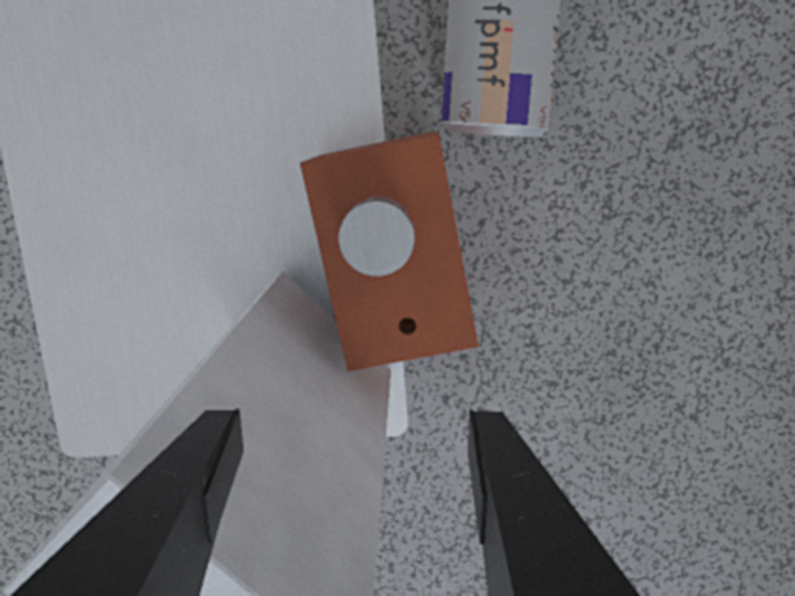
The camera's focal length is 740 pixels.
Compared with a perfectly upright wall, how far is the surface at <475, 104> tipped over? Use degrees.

~63 degrees

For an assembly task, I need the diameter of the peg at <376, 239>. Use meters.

~0.03 m

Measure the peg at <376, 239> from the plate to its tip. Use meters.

~0.02 m

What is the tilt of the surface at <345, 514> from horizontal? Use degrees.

~90 degrees

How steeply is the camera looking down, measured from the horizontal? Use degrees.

~76 degrees

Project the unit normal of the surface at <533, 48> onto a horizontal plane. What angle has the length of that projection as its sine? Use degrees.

~29 degrees

